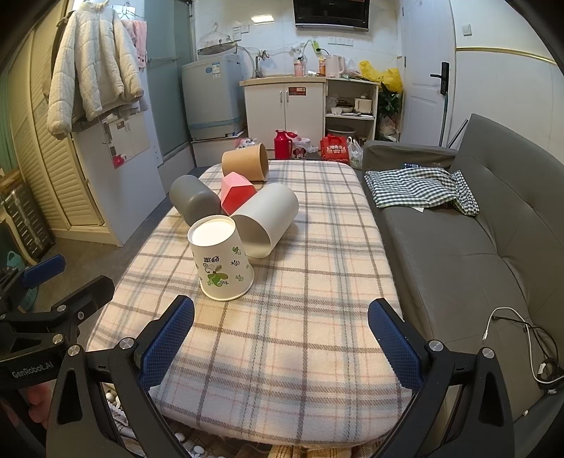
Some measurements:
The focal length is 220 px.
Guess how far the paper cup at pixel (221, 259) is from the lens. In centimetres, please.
about 21.5 centimetres
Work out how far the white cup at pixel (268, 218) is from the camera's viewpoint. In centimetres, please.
about 26.9 centimetres
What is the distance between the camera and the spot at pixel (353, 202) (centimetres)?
about 39.9 centimetres
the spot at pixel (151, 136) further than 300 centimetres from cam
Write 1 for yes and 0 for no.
0
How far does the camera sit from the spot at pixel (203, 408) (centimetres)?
about 14.7 centimetres
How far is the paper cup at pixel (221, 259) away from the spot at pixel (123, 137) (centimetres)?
about 138.9 centimetres
